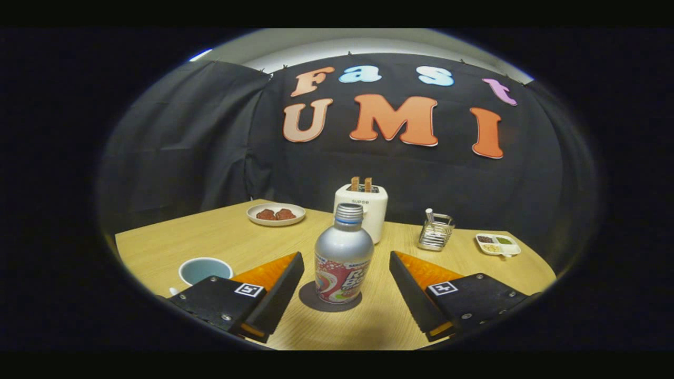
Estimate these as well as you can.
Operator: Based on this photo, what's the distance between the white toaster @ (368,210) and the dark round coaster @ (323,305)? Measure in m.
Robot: 0.266 m
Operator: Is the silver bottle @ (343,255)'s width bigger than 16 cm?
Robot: Nope
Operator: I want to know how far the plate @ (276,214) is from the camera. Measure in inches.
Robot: 22.9 in
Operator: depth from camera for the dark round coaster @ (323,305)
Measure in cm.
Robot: 21.5 cm
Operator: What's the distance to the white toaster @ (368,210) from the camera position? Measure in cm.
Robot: 41.1 cm
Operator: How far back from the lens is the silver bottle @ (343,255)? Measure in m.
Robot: 0.175 m
